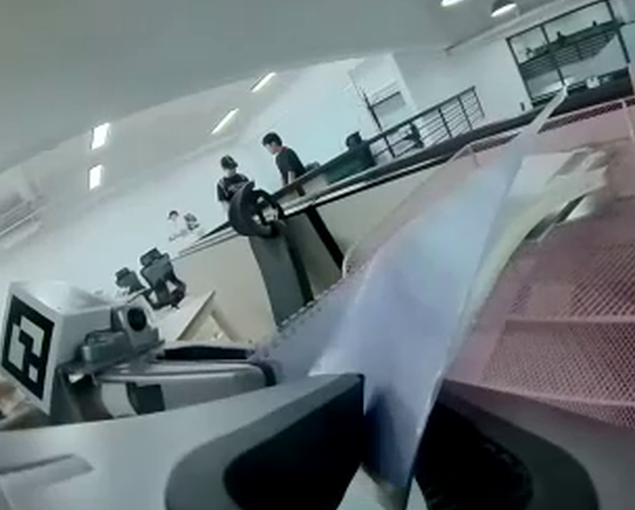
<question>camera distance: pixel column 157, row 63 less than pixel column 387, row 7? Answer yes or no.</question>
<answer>Yes.</answer>
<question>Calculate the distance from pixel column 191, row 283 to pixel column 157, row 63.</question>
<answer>179 cm.</answer>
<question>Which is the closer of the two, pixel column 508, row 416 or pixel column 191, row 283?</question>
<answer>Pixel column 508, row 416.</answer>
